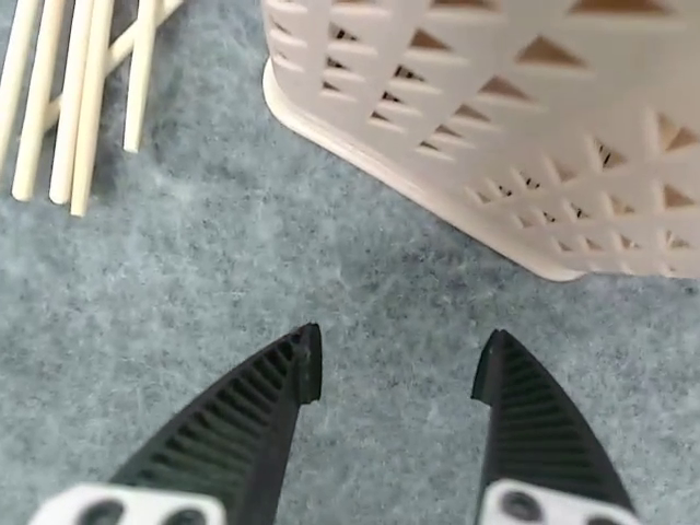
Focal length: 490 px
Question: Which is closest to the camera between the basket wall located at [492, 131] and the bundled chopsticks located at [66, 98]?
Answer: basket wall

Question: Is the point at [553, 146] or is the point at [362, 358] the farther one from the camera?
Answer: point at [362, 358]

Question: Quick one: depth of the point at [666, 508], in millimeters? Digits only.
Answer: 196

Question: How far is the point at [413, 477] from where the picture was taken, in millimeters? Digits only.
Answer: 183

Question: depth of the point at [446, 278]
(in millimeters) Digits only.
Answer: 187

